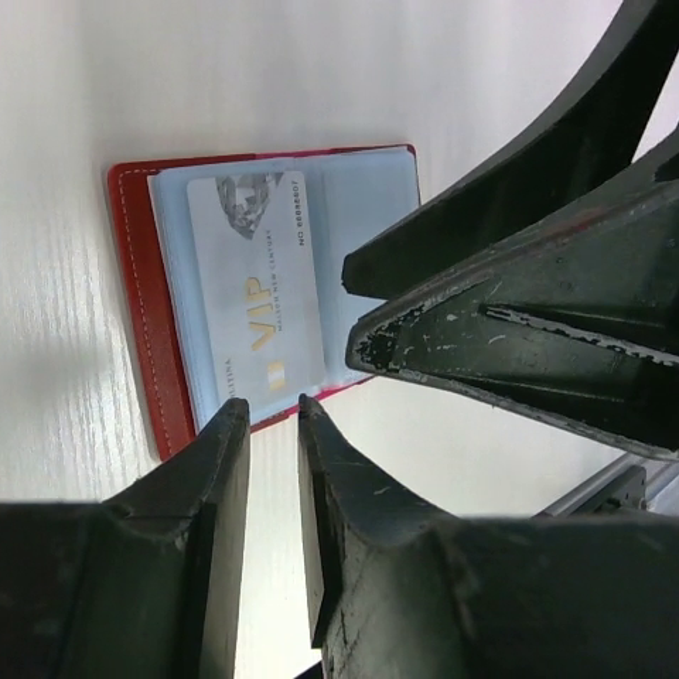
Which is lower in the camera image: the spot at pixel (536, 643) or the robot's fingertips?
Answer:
the spot at pixel (536, 643)
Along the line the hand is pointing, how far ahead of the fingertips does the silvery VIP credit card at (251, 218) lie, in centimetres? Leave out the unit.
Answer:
8.2
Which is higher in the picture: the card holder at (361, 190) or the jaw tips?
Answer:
the card holder at (361, 190)
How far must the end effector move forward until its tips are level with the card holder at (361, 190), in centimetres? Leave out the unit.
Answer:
12.2
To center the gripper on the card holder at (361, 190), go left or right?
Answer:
right
